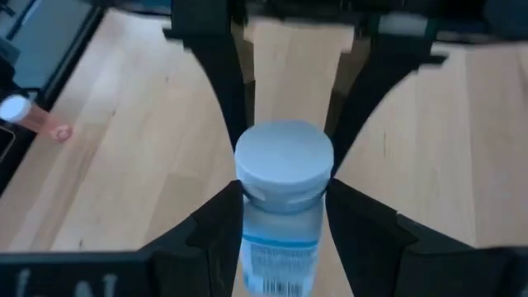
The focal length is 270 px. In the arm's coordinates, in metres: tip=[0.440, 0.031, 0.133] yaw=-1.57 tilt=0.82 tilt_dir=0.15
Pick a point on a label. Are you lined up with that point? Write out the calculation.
Label: at (276, 256)
Spot straight below the gripper: (289, 192)
Error right in the picture ≈ -0.006 m
Error up in the picture ≈ -0.024 m
Picture right, in the arm's axes = (cos(yaw), sin(yaw)) = (cos(-1.57), sin(-1.57)) = (0.001, -1.000)
Picture up, in the arm's axes = (-sin(yaw), cos(yaw)) = (1.000, 0.001)
Move = error right × picture right + error up × picture up = -0.006 × (0.001, -1.000) + (-0.024) × (1.000, 0.001) = (-0.024, 0.006) m
New position = tip + move = (0.440, 0.031) + (-0.024, 0.006) = (0.416, 0.037) m
Length of the move = √((-0.024)² + 0.006²) = 0.025 m
Lined up (within 0.02 m)? 0.025 ≥ 0.02, so no
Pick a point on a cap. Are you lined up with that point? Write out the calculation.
Cap: at (284, 157)
Spot straight below the gripper: (289, 192)
Error right in the picture ≈ -0.001 m
Error up in the picture ≈ 0.008 m
Picture right, in the arm's axes = (cos(yaw), sin(yaw)) = (cos(-1.57), sin(-1.57)) = (0.001, -1.000)
Picture up, in the arm's axes = (-sin(yaw), cos(yaw)) = (1.000, 0.001)
Move = error right × picture right + error up × picture up = -0.001 × (0.001, -1.000) + 0.008 × (1.000, 0.001) = (0.008, 0.001) m
New position = tip + move = (0.440, 0.031) + (0.008, 0.001) = (0.448, 0.032) m
Length of the move = √(0.008² + 0.001²) = 0.008 m
Lined up (within 0.02 m)? 0.008 < 0.02, so yes
